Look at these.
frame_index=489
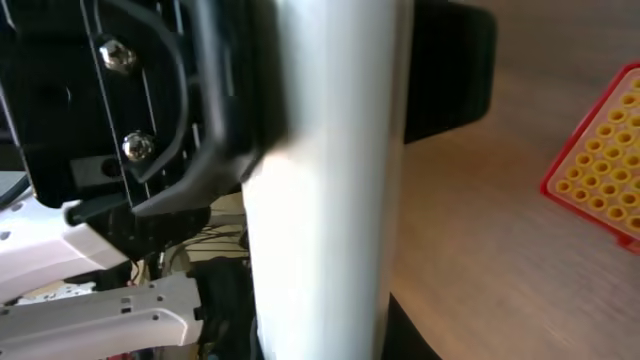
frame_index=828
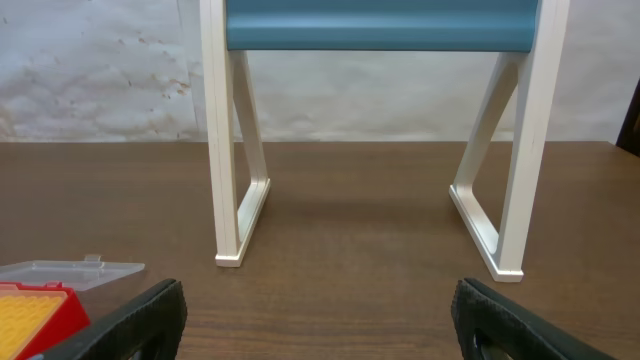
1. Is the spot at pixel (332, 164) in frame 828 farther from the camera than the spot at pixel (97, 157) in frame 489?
yes
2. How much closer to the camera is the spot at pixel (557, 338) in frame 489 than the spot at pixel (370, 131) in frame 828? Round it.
39 cm
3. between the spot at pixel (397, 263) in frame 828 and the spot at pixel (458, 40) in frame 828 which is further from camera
the spot at pixel (397, 263) in frame 828
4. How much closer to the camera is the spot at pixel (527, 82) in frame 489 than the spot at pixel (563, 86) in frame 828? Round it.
32 cm
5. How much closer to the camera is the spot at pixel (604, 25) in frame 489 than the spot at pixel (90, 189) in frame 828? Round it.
26 cm
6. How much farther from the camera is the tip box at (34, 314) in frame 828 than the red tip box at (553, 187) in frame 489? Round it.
3 cm
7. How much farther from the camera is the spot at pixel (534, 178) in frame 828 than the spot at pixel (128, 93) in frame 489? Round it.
20 cm
